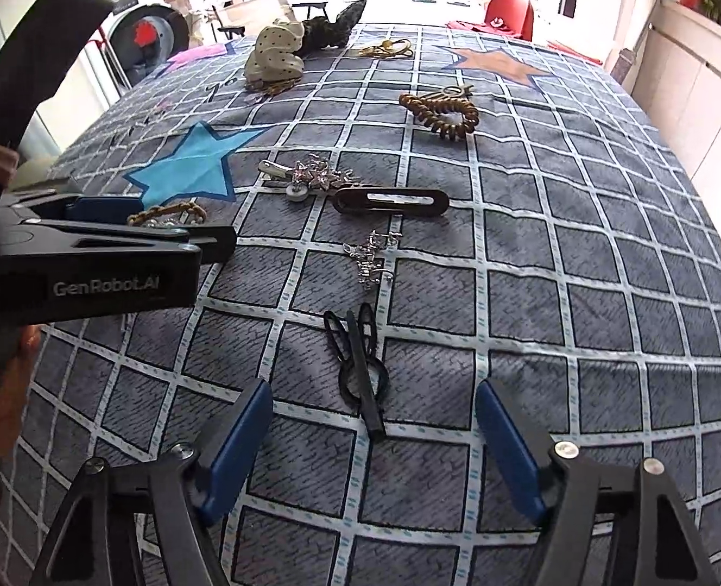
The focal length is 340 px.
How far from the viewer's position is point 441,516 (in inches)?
3.82

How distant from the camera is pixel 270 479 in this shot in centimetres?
10.8

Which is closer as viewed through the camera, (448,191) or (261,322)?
(261,322)

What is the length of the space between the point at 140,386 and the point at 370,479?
11.2cm

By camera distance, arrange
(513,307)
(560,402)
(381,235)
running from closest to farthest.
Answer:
(560,402), (513,307), (381,235)

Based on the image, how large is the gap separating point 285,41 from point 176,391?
0.328 m

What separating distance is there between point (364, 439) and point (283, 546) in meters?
0.053

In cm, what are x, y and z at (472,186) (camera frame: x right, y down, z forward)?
(6.4, -6.2, 18.0)

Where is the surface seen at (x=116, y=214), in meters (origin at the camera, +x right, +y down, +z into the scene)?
(-0.152, -0.049, 0.164)

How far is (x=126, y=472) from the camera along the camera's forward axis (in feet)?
0.204

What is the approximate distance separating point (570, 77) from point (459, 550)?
474mm

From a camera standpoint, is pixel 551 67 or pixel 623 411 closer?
pixel 623 411

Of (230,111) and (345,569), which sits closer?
(345,569)

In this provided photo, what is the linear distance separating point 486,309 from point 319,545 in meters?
0.118

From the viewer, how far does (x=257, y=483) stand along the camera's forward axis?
0.107 meters

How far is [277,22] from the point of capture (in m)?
0.261

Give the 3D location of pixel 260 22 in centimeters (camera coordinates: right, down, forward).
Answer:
(-51.0, -133.8, 119.8)

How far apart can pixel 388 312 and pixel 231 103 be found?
0.876ft

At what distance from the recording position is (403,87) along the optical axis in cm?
25.3

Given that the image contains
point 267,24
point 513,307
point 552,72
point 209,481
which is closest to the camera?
point 209,481

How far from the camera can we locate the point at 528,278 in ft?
0.475

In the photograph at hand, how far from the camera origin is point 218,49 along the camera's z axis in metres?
0.420

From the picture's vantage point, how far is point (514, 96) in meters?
0.244
